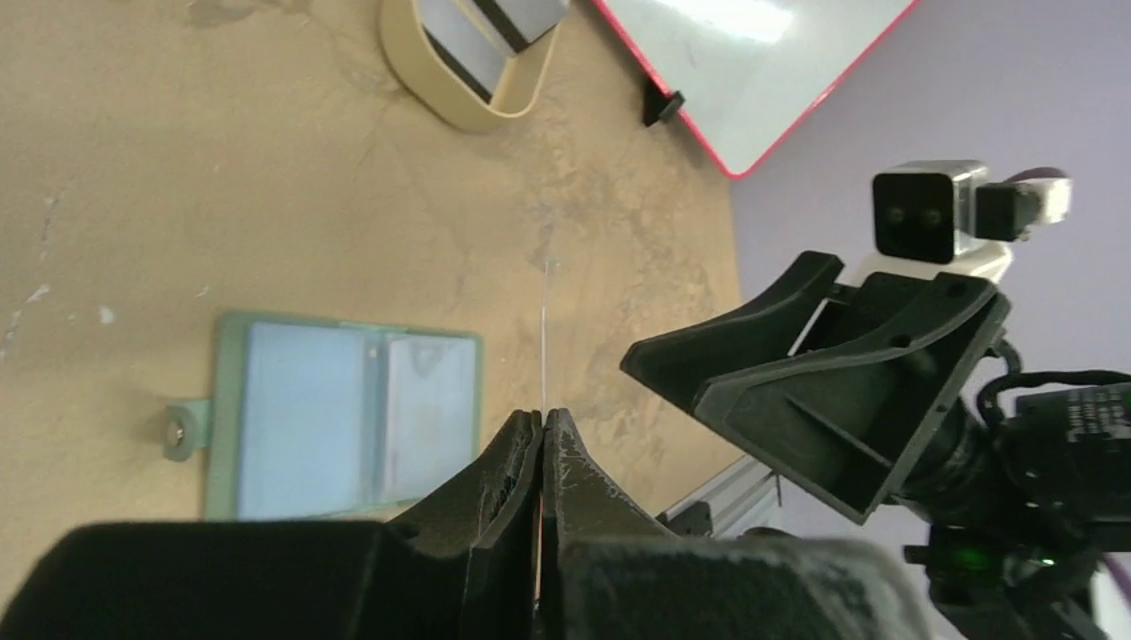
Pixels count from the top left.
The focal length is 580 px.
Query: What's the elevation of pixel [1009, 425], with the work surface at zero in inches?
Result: 11.1
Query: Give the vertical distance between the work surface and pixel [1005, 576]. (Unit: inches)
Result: 10.8
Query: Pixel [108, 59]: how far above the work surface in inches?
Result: 0.0
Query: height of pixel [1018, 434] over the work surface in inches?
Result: 11.2
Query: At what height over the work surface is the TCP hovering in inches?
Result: 7.7
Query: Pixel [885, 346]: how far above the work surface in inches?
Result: 9.9
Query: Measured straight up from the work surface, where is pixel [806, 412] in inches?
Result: 9.0
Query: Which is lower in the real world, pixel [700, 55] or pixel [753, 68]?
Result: pixel [700, 55]
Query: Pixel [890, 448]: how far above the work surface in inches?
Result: 9.8
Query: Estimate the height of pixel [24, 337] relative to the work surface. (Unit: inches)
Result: 0.0
